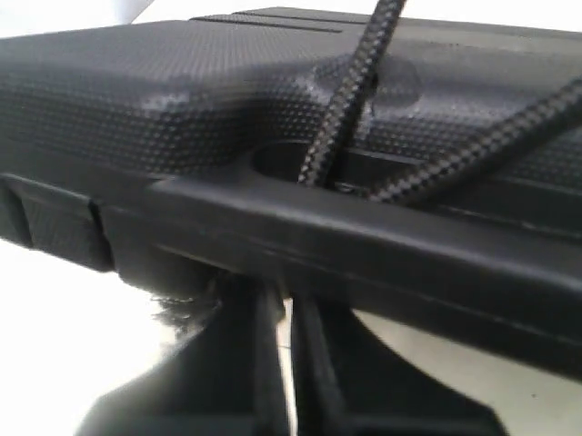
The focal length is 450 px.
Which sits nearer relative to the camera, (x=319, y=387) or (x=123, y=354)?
(x=319, y=387)

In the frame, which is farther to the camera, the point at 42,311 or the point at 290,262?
the point at 42,311

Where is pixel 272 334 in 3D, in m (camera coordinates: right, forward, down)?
(-0.002, 0.079, 0.023)

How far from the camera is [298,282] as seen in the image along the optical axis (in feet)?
0.29

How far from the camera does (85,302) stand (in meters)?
0.31

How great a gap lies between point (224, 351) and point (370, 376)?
0.02 m

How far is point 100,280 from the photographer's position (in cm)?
31.1

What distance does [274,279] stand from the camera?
0.09 meters

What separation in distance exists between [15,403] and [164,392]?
323 mm

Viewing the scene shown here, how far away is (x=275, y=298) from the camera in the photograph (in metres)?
0.09

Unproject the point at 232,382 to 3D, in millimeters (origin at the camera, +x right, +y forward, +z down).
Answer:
(-7, 62, 24)

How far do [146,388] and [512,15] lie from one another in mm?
293

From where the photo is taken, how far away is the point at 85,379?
0.29 m

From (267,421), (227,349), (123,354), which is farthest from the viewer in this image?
(123,354)

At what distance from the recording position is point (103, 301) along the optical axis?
305mm

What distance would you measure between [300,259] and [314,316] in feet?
0.04

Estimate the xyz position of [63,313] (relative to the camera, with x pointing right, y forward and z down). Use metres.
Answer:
(-0.156, 0.314, 0.074)

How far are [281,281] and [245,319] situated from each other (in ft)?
0.04

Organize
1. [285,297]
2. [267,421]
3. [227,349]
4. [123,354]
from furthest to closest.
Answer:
1. [123,354]
2. [285,297]
3. [227,349]
4. [267,421]

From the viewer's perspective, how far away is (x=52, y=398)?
30.0 cm

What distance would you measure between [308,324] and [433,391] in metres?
0.03

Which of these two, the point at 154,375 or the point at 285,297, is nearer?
the point at 154,375

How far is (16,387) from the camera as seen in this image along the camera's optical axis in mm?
312
